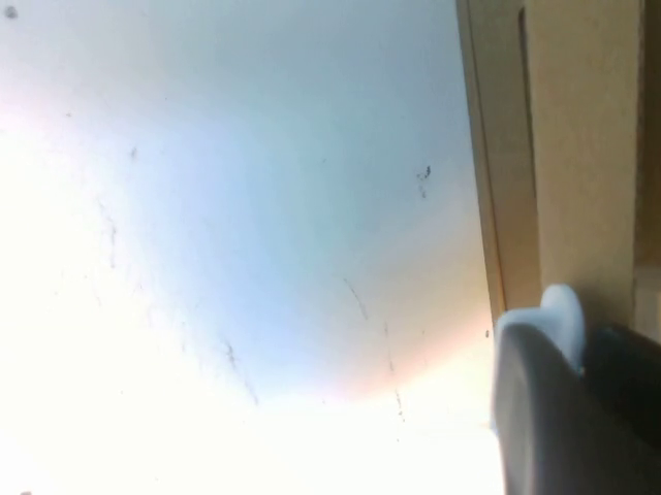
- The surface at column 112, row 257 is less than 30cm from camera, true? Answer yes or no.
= yes
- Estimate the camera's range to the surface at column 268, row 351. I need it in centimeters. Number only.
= 22.7
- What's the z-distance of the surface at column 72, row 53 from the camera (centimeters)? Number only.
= 17.8
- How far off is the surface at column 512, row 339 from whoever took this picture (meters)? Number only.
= 0.113
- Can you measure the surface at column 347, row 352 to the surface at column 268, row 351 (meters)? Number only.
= 0.043
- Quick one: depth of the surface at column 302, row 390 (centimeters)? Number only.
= 23.9
